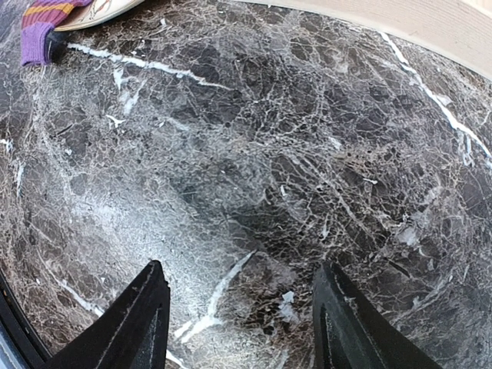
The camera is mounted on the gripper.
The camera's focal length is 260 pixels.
Q: Going 200 mm along the direction the fingers point: short of the argyle sock still? Reply YES or NO.
A: NO
Q: Going 300 mm along the direction the fingers point: short of the round beige plate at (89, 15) still? Reply YES or NO.
A: NO
Q: Sideways adjustment for the round beige plate?
A: left by 136 mm
Q: Is the argyle sock positioned to the left or right of the gripper in this frame?
A: left
